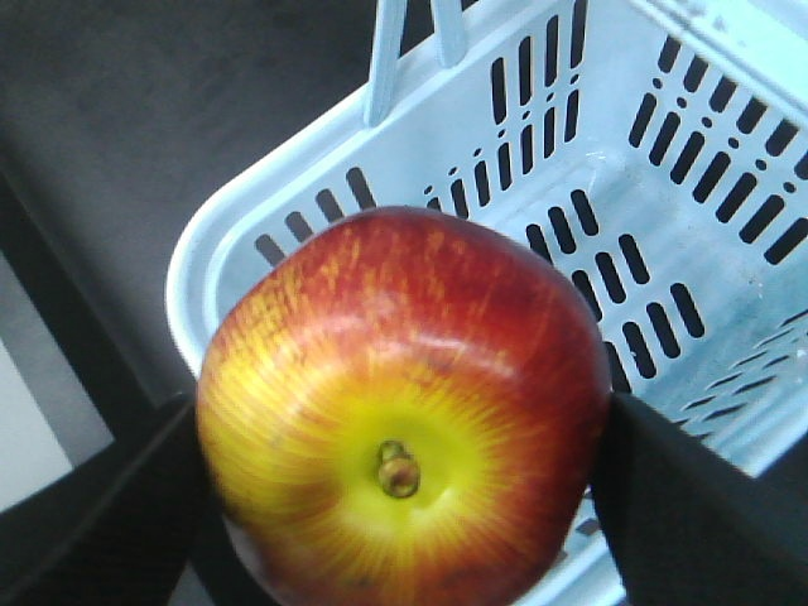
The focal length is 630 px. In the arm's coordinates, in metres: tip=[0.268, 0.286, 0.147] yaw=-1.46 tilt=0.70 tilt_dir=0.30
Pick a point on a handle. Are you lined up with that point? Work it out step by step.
Handle: pixel (388, 56)
Spot straight below the gripper: (404, 437)
Error right in the picture: about -0.015 m
Error up in the picture: about 0.133 m
Picture right, in the arm's axes = (cos(yaw), sin(yaw)) = (cos(-1.46), sin(-1.46)) = (0.111, -0.994)
Picture up, in the arm's axes = (-sin(yaw), cos(yaw)) = (0.994, 0.111)
Move = error right * picture right + error up * picture up = -0.015 * (0.111, -0.994) + 0.133 * (0.994, 0.111) = (0.131, 0.030) m
Goal = tip + move = (0.268, 0.286) + (0.131, 0.030) = (0.399, 0.316) m
Distance to move = sqrt(0.131^2 + 0.030^2) = 0.134 m
Lined up (within 0.02 m)? 0.134 >= 0.02, so no
